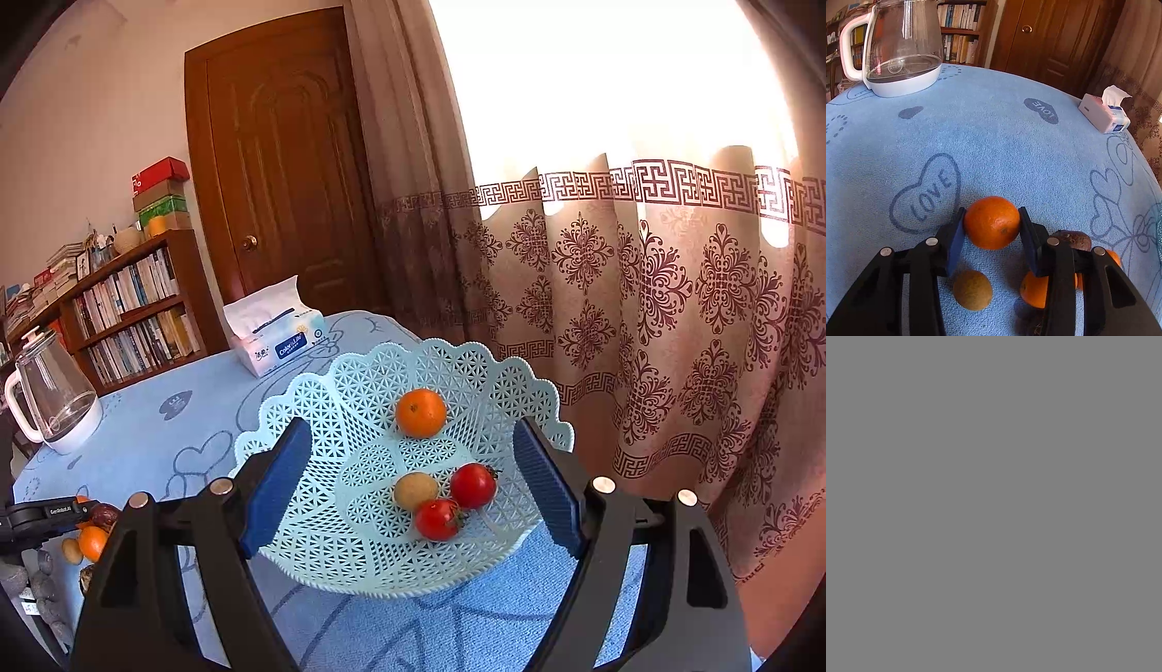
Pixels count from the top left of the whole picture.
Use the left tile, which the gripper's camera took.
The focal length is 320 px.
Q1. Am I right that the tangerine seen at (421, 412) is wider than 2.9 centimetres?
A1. Yes

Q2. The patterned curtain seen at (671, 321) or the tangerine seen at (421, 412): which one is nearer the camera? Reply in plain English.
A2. Looks like the tangerine.

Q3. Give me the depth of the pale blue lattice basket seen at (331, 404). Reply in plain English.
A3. Looks like 26.6 centimetres.

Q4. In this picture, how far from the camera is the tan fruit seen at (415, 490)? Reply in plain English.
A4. Maybe 17.7 centimetres.

